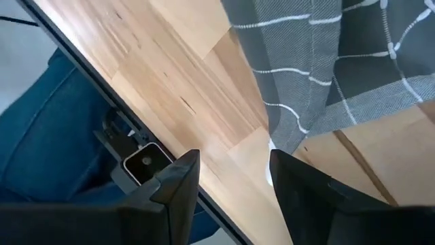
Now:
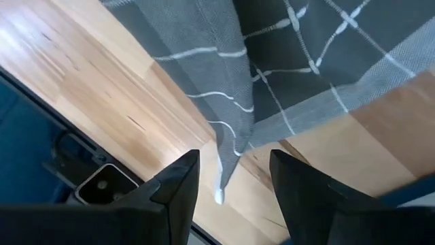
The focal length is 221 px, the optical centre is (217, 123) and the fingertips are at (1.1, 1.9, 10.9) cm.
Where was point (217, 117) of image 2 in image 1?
[278, 99]
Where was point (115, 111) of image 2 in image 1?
[168, 91]
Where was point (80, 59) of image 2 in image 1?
[145, 37]
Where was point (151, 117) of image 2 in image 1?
[203, 99]
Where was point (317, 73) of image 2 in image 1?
[394, 58]
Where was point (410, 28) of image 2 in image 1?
out of view
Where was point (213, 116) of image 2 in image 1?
[274, 98]
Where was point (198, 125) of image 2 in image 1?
[250, 110]
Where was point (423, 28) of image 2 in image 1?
out of view
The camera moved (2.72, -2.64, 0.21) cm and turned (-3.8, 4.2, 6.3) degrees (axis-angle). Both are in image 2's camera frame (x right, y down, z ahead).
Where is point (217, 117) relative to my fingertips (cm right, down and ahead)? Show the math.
In image 1: (278, 99)
Lens distortion: small
Corrected for the turn = (278, 99) rotated by (3.8, -4.2, -6.3) degrees = (258, 79)
Disparity in x = 258 - 217 = 41 px
Pixels from centre = 258 - 217 = 41 px
Depth = (focal length * move right - pixels from centre * move ahead) / disparity = (221 * 2.72 - 41 * 0.21) / 41 = (601.12 - 8.61) / 41 = 592.51 / 41 = 14.5 cm
Right of the camera = (x - centre x) * depth / focal length = (217 - 217) * 14.5 / 221 = 0.0 cm
Down from the camera = (y - centre y) * depth / focal length = (117 - 123) * 14.5 / 221 = -0.4 cm
Offset = (right, down, depth) - fingertips = (0.0, -0.4, 14.5) - (1.1, 1.9, 10.9) = (-1.1, -2.3, 3.6) cm
Between the fingers? no
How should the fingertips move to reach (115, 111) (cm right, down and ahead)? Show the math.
In image 1: (168, 91)
Lens distortion: small
Corrected for the turn = (168, 91) rotated by (3.8, -4.2, -6.3) degrees = (146, 82)
Disparity in x = 146 - 115 = 31 px
Pixels from centre = 146 - 217 = -71 px
Depth = (focal length * move right - pixels from centre * move ahead) / disparity = (221 * 2.72 - (-71) * 0.21) / 31 = (601.12 - (-14.91)) / 31 = 616.03 / 31 = 19.9 cm
Right of the camera = (x - centre x) * depth / focal length = (115 - 217) * 19.9 / 221 = -9.2 cm
Down from the camera = (y - centre y) * depth / focal length = (111 - 123) * 19.9 / 221 = -1.1 cm
Offset = (right, down, depth) - fingertips = (-9.2, -1.1, 19.9) - (1.1, 1.9, 10.9) = (-10.3, -3.0, 9.0) cm
Between the fingers? no
